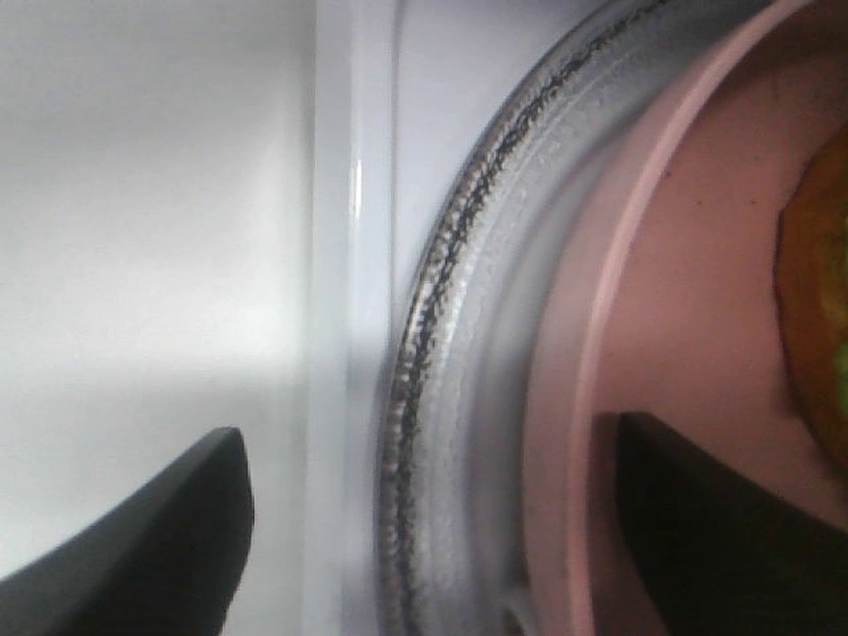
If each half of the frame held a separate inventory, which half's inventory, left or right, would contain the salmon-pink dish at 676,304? right
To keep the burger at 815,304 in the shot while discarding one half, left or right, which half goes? left
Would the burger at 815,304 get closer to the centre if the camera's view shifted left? no
